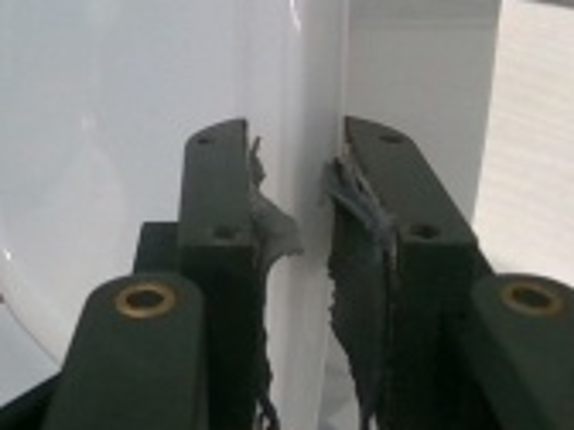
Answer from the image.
1. checking depth order, the spot at pixel (254,39) or the spot at pixel (100,73) nearer the camera?
The spot at pixel (254,39).
2. Depth of the spot at pixel (56,8) minus depth of the spot at pixel (288,339) (centimetres)?
Roughly 5.5 cm.
3. In terms of distance to the camera, which is greater: the spot at pixel (35,46) or the spot at pixel (408,162)?
The spot at pixel (35,46).
4. I'd like the distance from the camera to the spot at pixel (497,342). [centimetres]
Roughly 6.5 cm.
5. Determine the distance from the spot at pixel (35,46) to the spot at pixel (254,39). [centimetres]
Roughly 8.8 cm.
